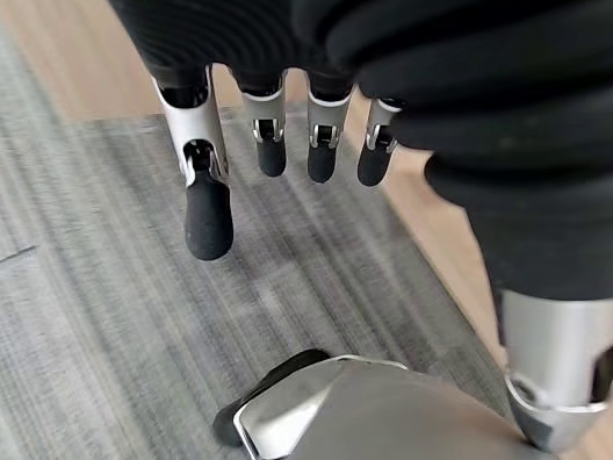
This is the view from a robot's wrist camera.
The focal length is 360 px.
What is the Euclidean distance between pixel x=199, y=249 and pixel x=260, y=133? (Unit: centimeters) Roughly is fine. 8
Estimate the camera's range to pixel x=86, y=302. (Unit: centimeters) Roughly is fine. 44
So how far away from us is pixel x=130, y=209 in this picture? (Unit: centimeters) Roughly is fine. 49
Pixel x=340, y=316 or pixel x=199, y=249: which one is farther away from the camera? pixel x=340, y=316
